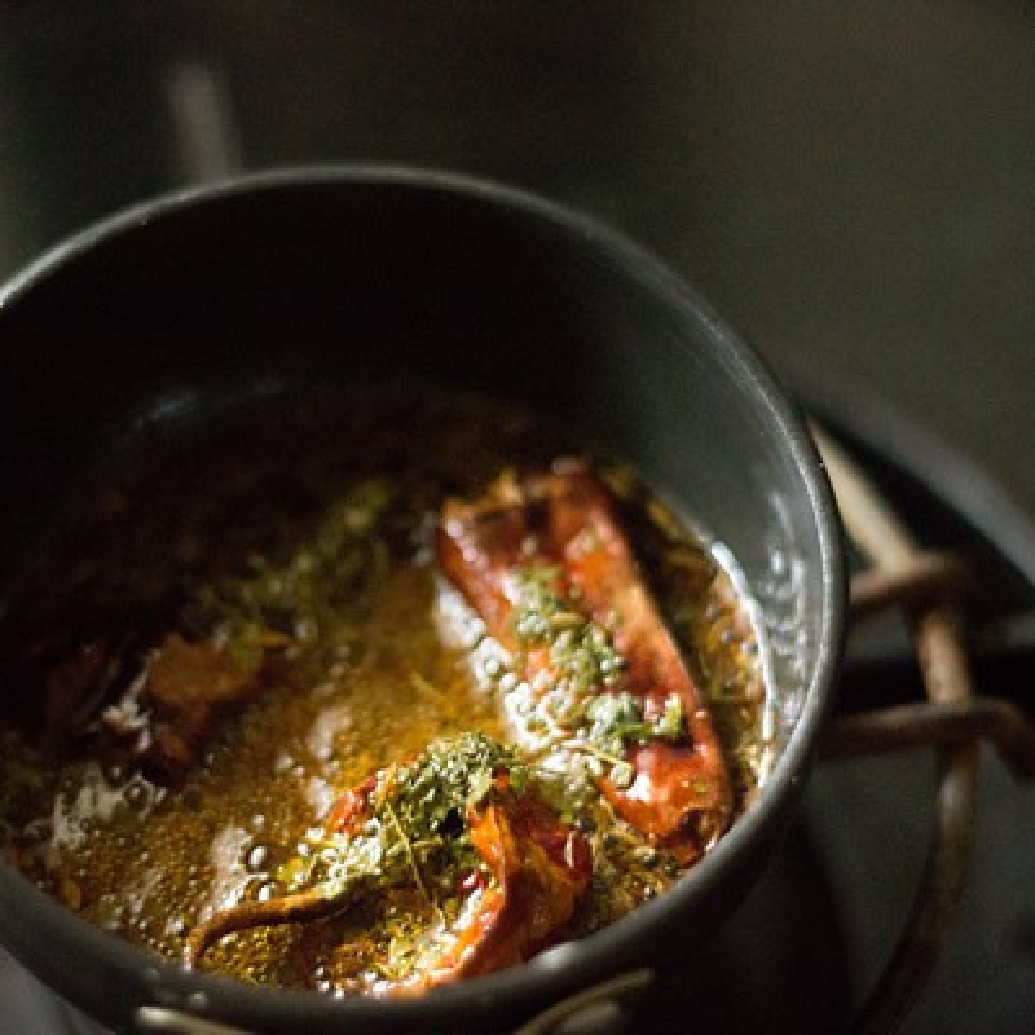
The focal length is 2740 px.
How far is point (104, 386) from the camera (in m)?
0.31
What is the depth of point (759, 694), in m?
0.29
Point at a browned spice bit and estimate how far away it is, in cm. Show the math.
Pixel: (456, 844)
Endpoints: (187, 937), (586, 839)
Size in the image = sqrt((586 - 187)^2 + (937 - 839)^2) = 411 px
Physical size: about 4.0 cm
Distance from the camera = focal length * physical size / size in the image = 2740 * 4.0 / 411 = 26.7 cm
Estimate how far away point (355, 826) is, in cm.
27.3
